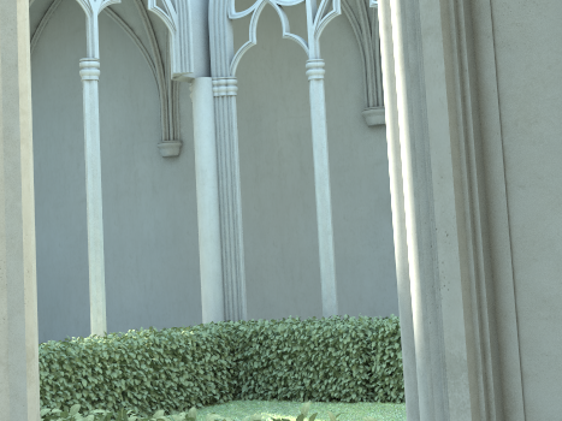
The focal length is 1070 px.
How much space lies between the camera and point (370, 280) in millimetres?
17496

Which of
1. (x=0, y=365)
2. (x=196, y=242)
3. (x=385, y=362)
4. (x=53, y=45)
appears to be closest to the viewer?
(x=0, y=365)

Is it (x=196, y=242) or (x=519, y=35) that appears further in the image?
(x=196, y=242)

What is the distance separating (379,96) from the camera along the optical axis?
1725 cm

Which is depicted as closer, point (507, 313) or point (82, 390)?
point (507, 313)

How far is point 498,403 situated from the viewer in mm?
2108

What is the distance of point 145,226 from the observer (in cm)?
2057

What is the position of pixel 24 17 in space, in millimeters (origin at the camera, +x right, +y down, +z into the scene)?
(-833, -628, 3465)

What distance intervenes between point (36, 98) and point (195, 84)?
9599 mm

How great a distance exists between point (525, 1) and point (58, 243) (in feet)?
67.6

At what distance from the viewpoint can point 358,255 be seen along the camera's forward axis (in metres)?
17.6

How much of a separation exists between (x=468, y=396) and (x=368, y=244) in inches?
609

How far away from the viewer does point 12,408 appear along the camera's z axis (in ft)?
11.1

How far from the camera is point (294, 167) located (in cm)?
1845

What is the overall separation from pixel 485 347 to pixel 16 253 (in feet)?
5.87

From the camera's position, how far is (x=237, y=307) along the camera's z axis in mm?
13746

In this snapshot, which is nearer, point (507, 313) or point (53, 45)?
point (507, 313)

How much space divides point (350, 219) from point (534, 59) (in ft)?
51.4

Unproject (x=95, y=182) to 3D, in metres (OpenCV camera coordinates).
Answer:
(-2.11, -0.33, 12.23)

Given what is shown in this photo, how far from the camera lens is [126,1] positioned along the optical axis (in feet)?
65.4

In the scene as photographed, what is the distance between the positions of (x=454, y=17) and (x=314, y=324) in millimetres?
10274

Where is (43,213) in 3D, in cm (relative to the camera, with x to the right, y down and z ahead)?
(-490, 5, 2233)

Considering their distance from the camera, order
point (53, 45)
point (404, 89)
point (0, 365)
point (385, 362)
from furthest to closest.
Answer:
point (53, 45) → point (385, 362) → point (0, 365) → point (404, 89)
